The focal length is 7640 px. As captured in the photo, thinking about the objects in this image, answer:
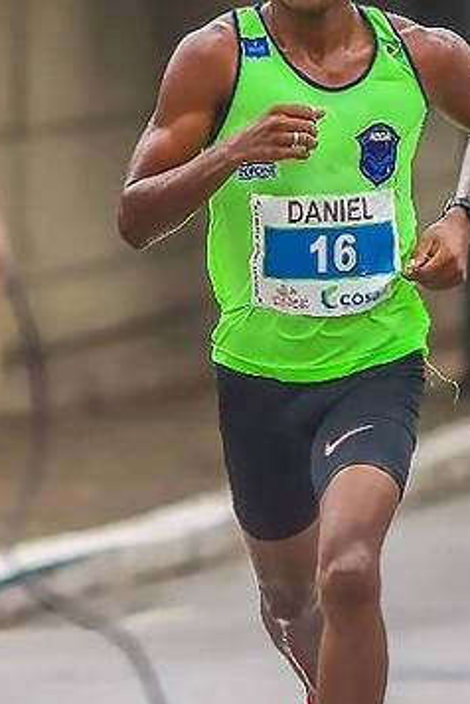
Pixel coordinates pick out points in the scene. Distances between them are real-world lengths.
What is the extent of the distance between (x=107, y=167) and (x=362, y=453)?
76.2 feet

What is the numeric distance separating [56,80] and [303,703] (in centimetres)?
1622

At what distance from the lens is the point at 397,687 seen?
20.3 metres

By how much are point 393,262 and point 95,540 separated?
12238 millimetres

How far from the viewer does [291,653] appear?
1476 centimetres

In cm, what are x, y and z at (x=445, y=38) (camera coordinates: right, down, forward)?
(39, -58, 1417)

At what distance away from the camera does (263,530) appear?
1449cm

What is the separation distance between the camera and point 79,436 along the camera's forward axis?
3397 centimetres

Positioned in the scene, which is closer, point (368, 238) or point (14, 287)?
point (14, 287)

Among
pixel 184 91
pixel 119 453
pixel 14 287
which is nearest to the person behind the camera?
pixel 14 287

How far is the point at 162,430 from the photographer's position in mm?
34251

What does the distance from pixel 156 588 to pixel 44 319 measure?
9.80 meters

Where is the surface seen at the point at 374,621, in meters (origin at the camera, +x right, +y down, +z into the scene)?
(0.25, 0.48, 13.48)

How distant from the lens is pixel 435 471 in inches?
1218

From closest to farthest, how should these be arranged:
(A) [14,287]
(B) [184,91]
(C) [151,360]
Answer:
(A) [14,287]
(B) [184,91]
(C) [151,360]

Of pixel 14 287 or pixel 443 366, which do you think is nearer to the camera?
pixel 14 287

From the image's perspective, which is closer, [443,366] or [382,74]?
[382,74]

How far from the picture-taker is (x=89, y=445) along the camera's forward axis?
3310cm

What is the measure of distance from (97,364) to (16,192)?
1.89m

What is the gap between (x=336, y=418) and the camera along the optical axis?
45.9ft

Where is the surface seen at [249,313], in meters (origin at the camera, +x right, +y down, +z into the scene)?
(0.03, -0.07, 14.25)

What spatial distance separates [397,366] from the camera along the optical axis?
14.1 m

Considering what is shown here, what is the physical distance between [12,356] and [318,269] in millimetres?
21188
